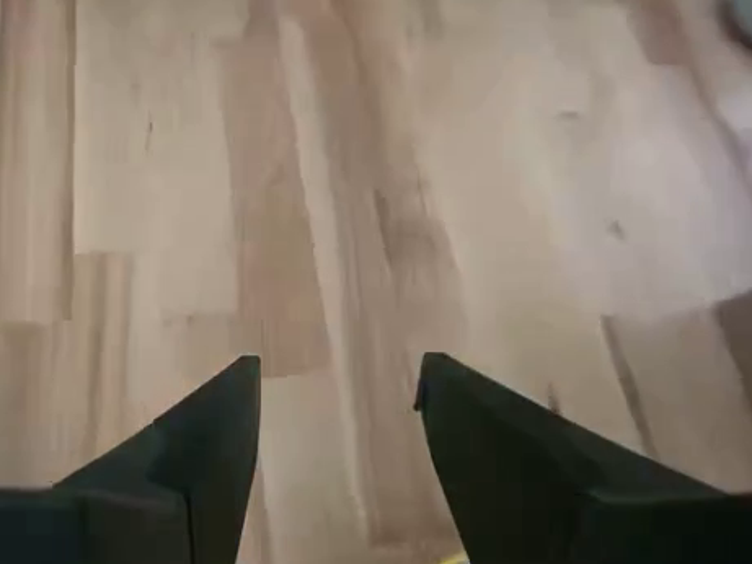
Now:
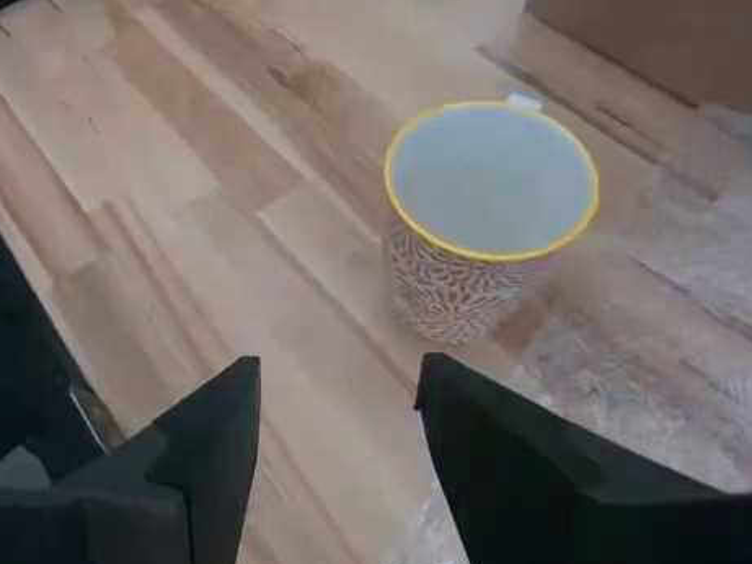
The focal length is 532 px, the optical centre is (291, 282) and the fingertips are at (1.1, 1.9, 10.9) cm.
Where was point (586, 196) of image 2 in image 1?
out of view
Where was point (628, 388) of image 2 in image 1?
out of view
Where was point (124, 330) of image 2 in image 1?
[25, 423]
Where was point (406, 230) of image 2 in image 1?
out of view
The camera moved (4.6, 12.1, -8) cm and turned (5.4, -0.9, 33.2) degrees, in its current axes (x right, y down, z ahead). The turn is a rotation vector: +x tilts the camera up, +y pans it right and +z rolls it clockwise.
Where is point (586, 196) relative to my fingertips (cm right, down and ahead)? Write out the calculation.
In image 1: out of view, so can't triangulate
Estimated depth ≈ 20.7 cm
Right of the camera = (x − centre x) × depth / focal length = (586 − 291) × 20.7 / 532 = 11.5 cm
Down from the camera = (y − centre y) × depth / focal length = (196 − 282) × 20.7 / 532 = -3.3 cm
From the fingertips = (right, down, depth) − fingertips = (11.5, -3.3, 20.7) − (1.1, 1.9, 10.9) = (10.4, -5.2, 9.8) cm
Would closing now pinch that exact spot? no
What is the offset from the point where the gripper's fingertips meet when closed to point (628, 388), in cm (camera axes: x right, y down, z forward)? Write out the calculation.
In image 1: out of view, so can't triangulate
Estimated depth ≈ 27.2 cm
Right of the camera ≈ 17.4 cm
Down from the camera ≈ 5.5 cm
From the fingertips = (right, down, depth) − fingertips = (17.4, 5.5, 27.2) − (1.1, 1.9, 10.9) = (16.3, 3.6, 16.3) cm
Would closing now pinch that exact spot? no
